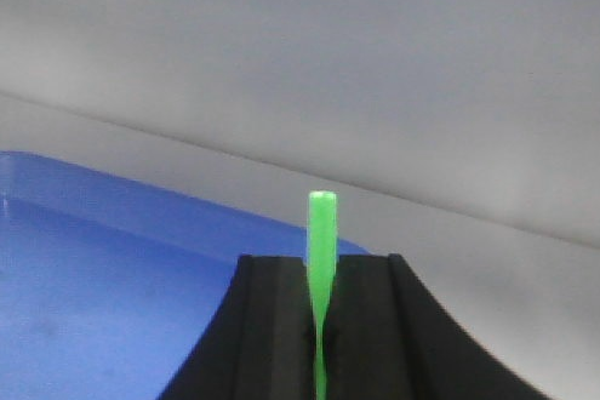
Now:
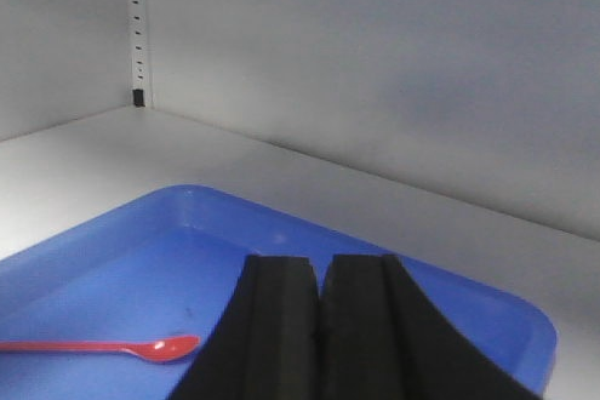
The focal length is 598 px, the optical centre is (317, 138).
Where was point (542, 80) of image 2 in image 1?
[376, 54]
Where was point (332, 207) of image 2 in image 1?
[172, 179]
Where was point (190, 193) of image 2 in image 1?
[8, 159]
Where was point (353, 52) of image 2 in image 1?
[196, 25]
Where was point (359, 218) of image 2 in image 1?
[200, 189]
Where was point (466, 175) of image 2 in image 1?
[308, 148]
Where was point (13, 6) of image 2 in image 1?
out of view
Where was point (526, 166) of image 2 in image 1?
[363, 137]
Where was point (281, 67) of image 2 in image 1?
[120, 40]
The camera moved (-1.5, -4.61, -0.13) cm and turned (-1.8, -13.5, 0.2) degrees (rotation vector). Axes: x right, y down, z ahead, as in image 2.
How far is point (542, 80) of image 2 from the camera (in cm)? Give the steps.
Same point in image 1: (376, 54)
Lens distortion: small
With the camera's turn undone = (376, 54) rotated by (1.8, 13.5, -0.2) degrees = (525, 29)
Parallax in y = 29 - 80 = -51 px
Pixels from centre = 29 - 138 = -109 px
Depth = (focal length · move down - pixels from centre · move ahead) / parallax = (598 · (-4.61) - (-109) · (-0.13)) / (-51) = (-2756.78 - 14.17) / (-51) = -2770.95 / (-51) = 54.3 cm
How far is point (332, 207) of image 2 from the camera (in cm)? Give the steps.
Same point in image 1: (172, 179)
Lens distortion: small
With the camera's turn undone = (172, 179) rotated by (1.8, 13.5, -0.2) degrees = (316, 159)
Parallax in y = 159 - 207 = -48 px
Pixels from centre = 159 - 138 = 21 px
Depth = (focal length · move down - pixels from centre · move ahead) / parallax = (598 · (-4.61) - 21 · (-0.13)) / (-48) = (-2756.78 - (-2.73)) / (-48) = -2754.05 / (-48) = 57.4 cm
